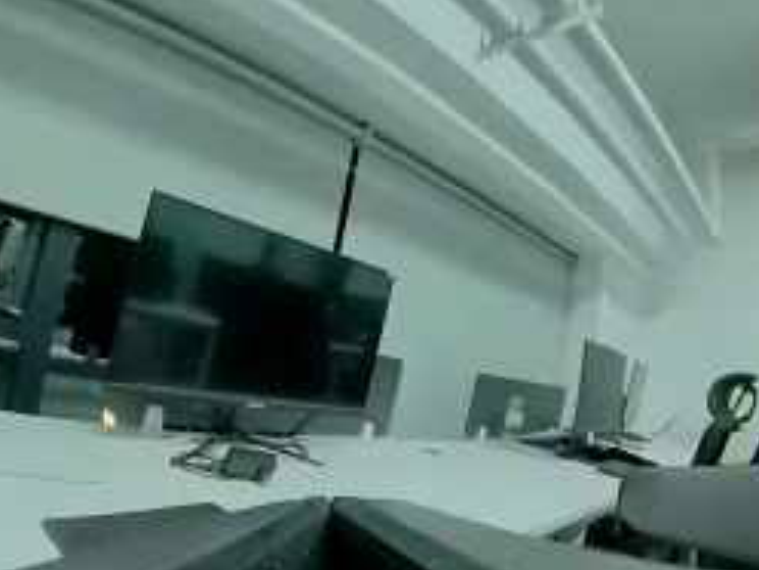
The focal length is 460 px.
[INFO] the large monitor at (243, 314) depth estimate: 35.2 inches
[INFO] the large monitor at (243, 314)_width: 13.5 inches
